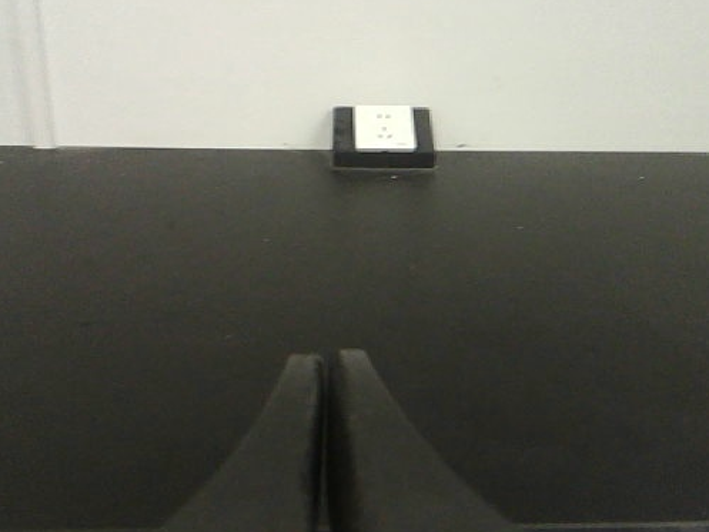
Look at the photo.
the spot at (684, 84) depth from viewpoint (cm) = 106.9
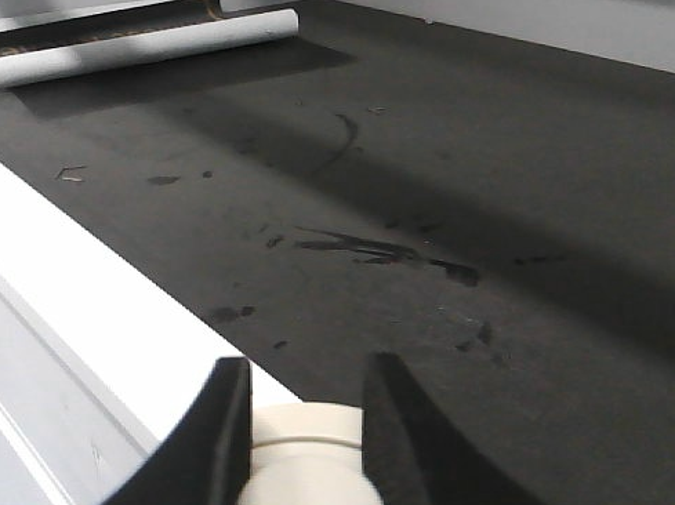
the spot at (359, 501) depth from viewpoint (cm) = 9.8
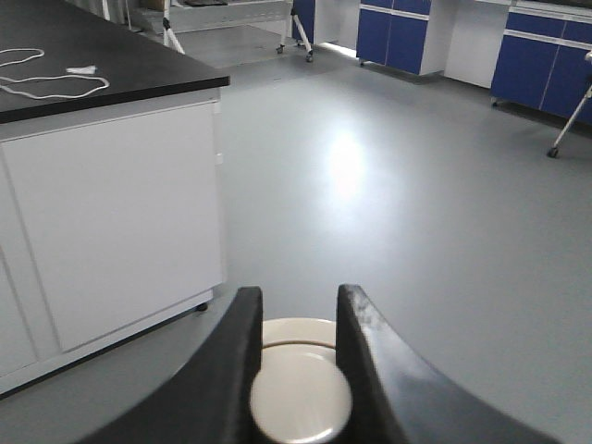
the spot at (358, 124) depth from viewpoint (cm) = 318.1
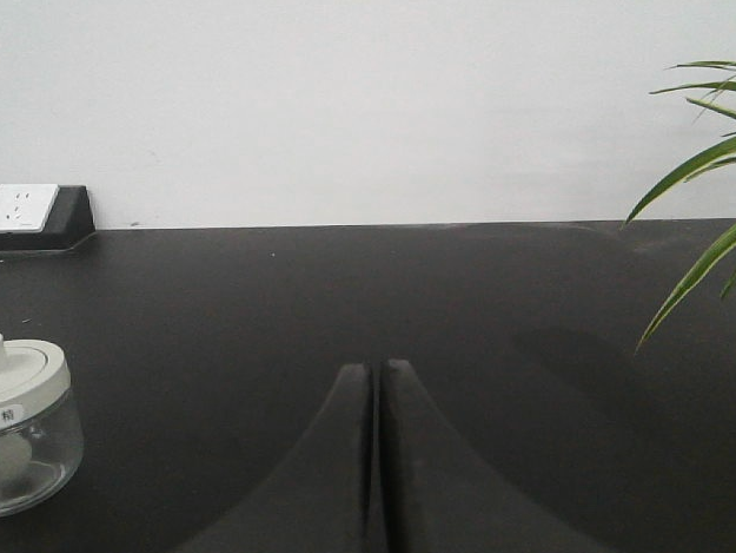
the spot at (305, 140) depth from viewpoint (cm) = 83.8
